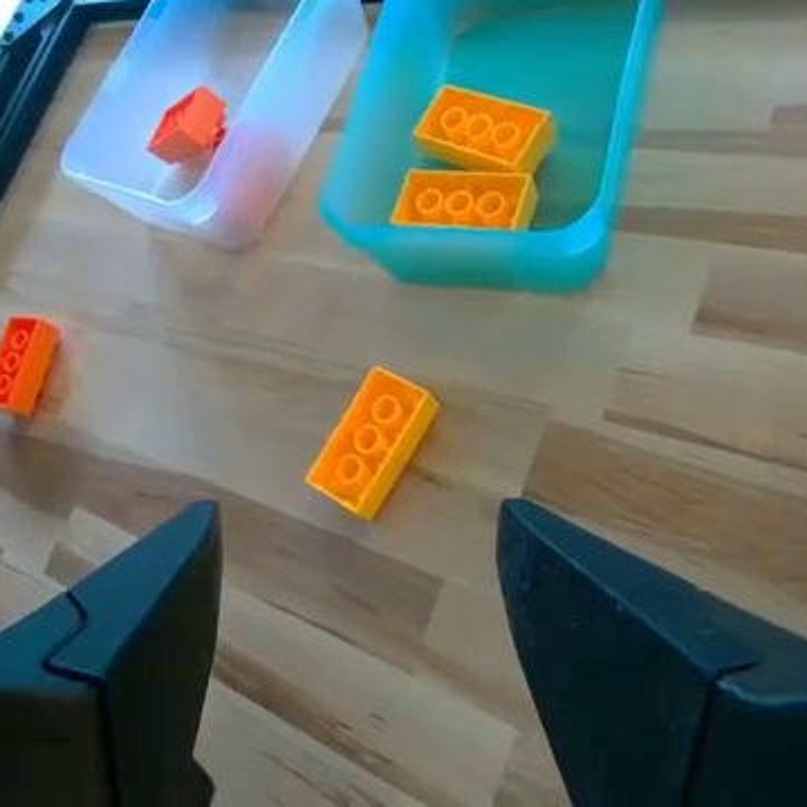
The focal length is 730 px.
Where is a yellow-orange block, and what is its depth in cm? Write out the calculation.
Pixel: (373, 440)
Edge pixels: (338, 503), (410, 381)
Span in pixels = sqrt((410 - 338)**2 + (503 - 381)**2) = 142 px
Real span ~ 6.6 cm
Distance = focal length * real span / span in pixels = 730 * 6.6 / 142 = 33.9 cm
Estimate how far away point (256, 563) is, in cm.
37.0
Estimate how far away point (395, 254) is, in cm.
34.4
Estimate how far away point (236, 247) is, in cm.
44.7
